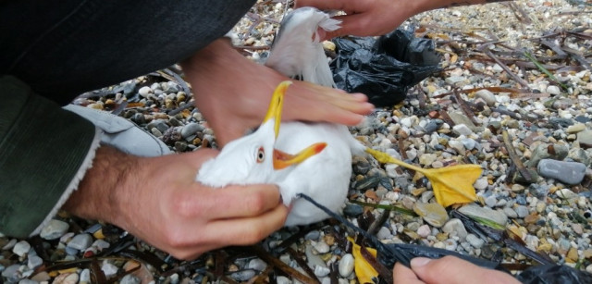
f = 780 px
What's the depth of the shoe in this frame? (in cm) Just the number.
Answer:
84.0
Camera-to-small rock @ column 485, row 214 range? (in cm) Just the number.
Answer:
78.9
Estimate depth: point column 490, row 104. (in cm) Just the number.
Answer:
98.9
If I drew a straight line from the seagull @ column 292, row 137 to the black trash bag @ column 383, row 65, how long would it be? (in cm) Just the number.
Answer:
27.8
Identify the one closer to the camera: the seagull @ column 292, row 137 or the black trash bag @ column 383, row 65.
Answer:
seagull
How long would a straight line from point column 490, row 104 to the small rock @ column 485, row 214 be? (in cm) Just the number.
Answer:
24.0
Need depth of point column 73, row 143 from the camera. (in cm) Just the number.
Answer:
65.4
I want to know how far point column 373, row 9 is from the camera. (in cm) Just the number.
Answer:
82.8
